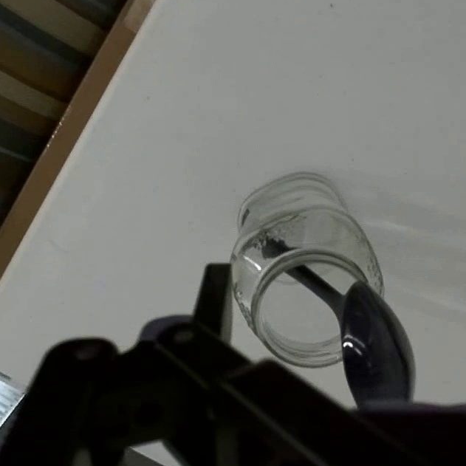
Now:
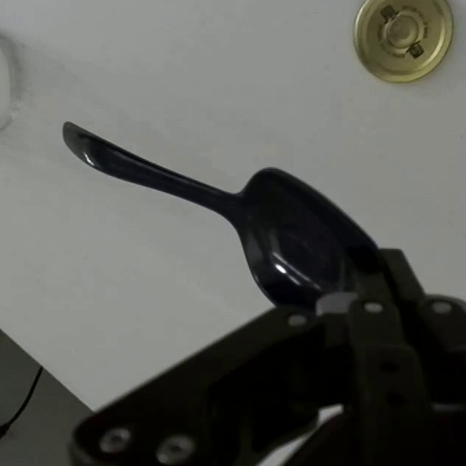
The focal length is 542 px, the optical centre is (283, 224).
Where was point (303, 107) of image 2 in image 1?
[456, 208]
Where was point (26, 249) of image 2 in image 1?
hidden
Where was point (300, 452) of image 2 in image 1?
on the gripper
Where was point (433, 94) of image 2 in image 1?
out of view
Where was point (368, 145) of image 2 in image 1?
out of view
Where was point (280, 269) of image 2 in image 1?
moved
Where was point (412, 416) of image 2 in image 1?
on the gripper
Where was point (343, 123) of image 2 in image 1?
out of view
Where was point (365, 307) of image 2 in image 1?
on the gripper
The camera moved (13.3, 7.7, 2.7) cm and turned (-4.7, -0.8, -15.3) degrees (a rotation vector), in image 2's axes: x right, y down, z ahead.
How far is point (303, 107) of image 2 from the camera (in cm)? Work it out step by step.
In image 1: (456, 208)
Lens distortion: small
With the camera's turn undone = (456, 208) rotated by (4.7, 0.8, 15.3) degrees = (469, 211)
Disparity in x = 469 - 303 = 166 px
Pixels from centre = 469 - 283 = 186 px
Depth = (focal length · move right - pixels from centre · move ahead) / disparity = (542 · 13.3 - 186 · 2.7) / 166 = (7208.6 - 502.2) / 166 = 6706.4 / 166 = 40.4 cm
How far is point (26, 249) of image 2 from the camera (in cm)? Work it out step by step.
In image 1: hidden, so can't triangulate
Depth ≈ 46.3 cm
